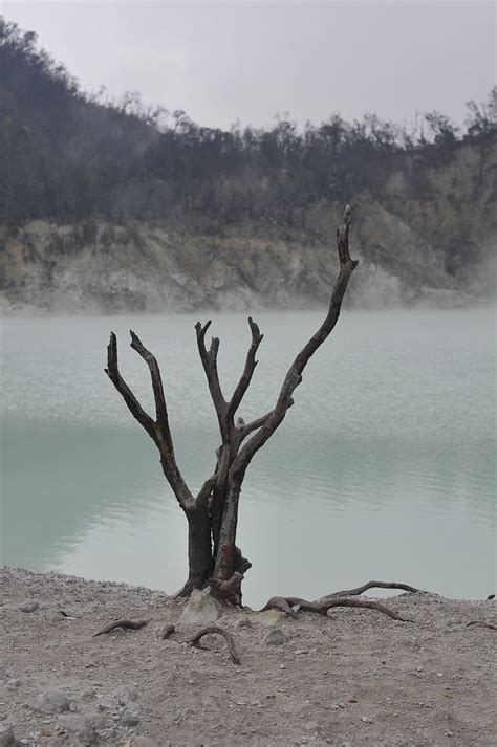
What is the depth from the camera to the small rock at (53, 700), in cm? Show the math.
Edge pixels: (33, 703), (70, 703)
Physical size across the line of sight ~ 13.5 cm
Size in the image = 70 - 33 = 37 px
Focal length ~ 830 px
Depth = focal length * physical size / size in the image = 830 * 13.5 / 37 = 302.8 cm
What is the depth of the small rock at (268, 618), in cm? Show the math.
Edge pixels: (252, 623), (287, 617)
Physical size across the line of sight ~ 17.9 cm
Size in the image = sqrt((287 - 252)**2 + (623 - 617)**2) = 36 px
Depth = focal length * physical size / size in the image = 830 * 17.9 / 36 = 412.7 cm
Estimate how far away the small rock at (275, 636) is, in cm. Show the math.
Edge pixels: (264, 638), (289, 638)
Physical size across the line of sight ~ 11.6 cm
Size in the image = 289 - 264 = 25 px
Depth = focal length * physical size / size in the image = 830 * 11.6 / 25 = 385.1 cm
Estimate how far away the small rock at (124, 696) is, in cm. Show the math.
Edge pixels: (113, 695), (137, 695)
Physical size across the line of sight ~ 9.0 cm
Size in the image = 137 - 113 = 24 px
Depth = focal length * physical size / size in the image = 830 * 9.0 / 24 = 311.2 cm
